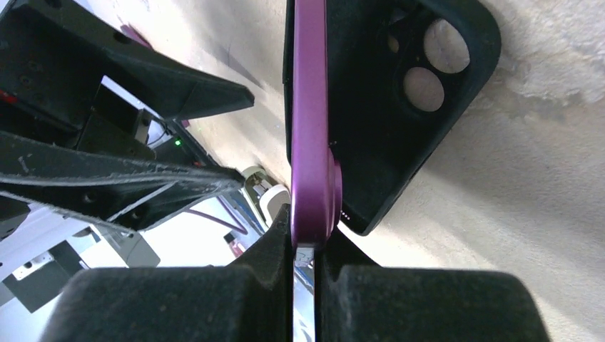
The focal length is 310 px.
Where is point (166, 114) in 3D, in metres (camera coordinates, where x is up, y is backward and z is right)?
(0.043, -0.213, -0.098)

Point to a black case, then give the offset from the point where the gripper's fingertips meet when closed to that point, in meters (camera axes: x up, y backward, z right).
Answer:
(384, 107), offset (0.042, 0.028, 0.032)

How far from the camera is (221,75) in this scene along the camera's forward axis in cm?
24.7

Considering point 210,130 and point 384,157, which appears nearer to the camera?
point 384,157

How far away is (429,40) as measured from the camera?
0.092 meters

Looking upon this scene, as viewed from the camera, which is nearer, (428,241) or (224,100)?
(428,241)

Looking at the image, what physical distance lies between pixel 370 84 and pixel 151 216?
0.496 feet

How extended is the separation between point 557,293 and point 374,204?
0.281 feet

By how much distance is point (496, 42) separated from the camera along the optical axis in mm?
78

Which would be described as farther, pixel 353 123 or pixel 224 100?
pixel 224 100

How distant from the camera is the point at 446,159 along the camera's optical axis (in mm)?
119

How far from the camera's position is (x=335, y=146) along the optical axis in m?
0.171

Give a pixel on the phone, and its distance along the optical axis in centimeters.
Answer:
(309, 107), 7.6 centimeters

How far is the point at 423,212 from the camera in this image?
0.494 ft

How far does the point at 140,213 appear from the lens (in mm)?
188

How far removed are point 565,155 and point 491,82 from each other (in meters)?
0.028

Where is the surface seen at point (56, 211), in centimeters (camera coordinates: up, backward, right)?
(-1.8, -15.6, -12.9)

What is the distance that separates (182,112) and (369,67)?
0.145 m

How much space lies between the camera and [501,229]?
0.118m
